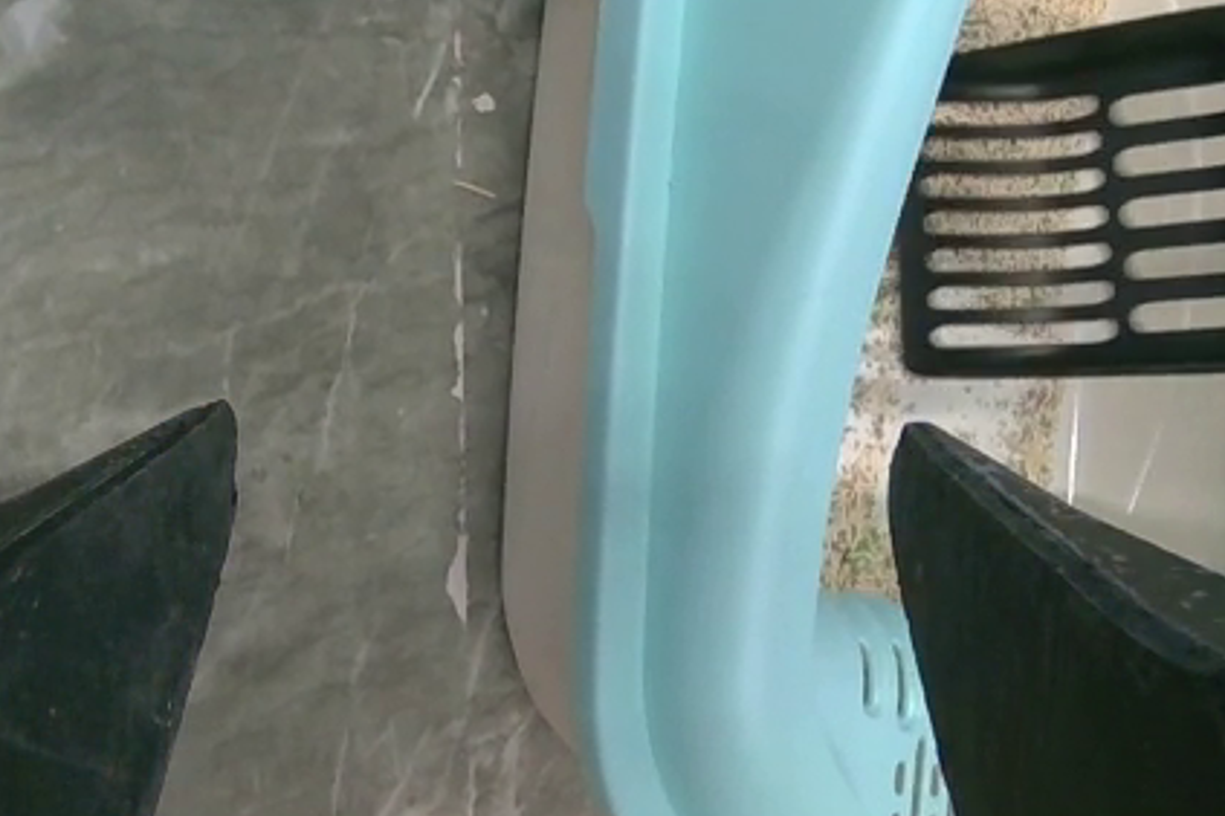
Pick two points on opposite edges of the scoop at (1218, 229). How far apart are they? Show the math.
True span ≈ 9.9 cm
Opposite edges: (1212, 7), (1222, 371)
Apparent span = √((1222 - 1212)² + (371 - 7)²) = 364 px
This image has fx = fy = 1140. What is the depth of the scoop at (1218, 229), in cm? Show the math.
Depth = focal length × true span / apparent span = 1140 × 9.9 / 364 = 31.0 cm
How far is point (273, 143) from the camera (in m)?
0.30
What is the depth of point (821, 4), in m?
0.23
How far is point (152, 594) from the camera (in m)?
0.12
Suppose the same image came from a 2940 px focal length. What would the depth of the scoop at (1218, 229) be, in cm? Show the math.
Depth = focal length × true span / apparent span = 2940 × 9.9 / 364 = 80.0 cm
